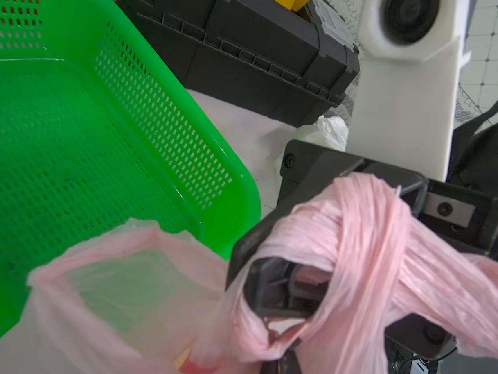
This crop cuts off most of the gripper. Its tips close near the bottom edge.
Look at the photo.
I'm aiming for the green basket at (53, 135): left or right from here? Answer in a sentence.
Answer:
I'd say left.
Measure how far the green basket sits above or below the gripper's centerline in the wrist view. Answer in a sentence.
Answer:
You need 1.2 centimeters up.
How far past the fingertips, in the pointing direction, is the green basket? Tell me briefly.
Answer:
Approx. 25.9 centimeters.
